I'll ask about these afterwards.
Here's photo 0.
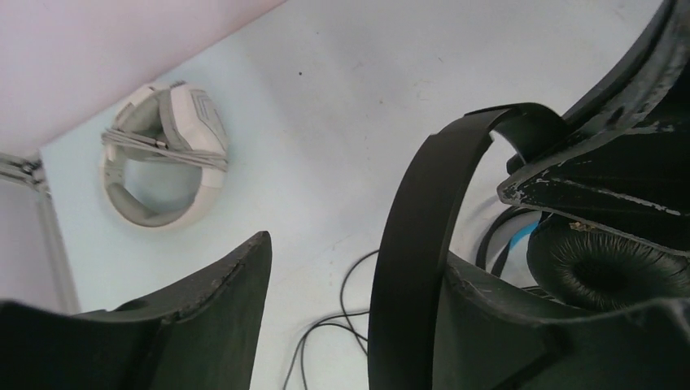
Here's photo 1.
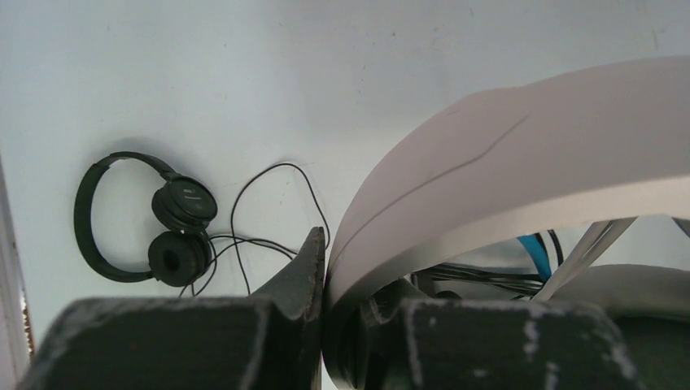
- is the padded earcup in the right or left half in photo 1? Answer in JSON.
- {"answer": "left"}
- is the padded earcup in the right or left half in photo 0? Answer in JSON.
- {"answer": "right"}
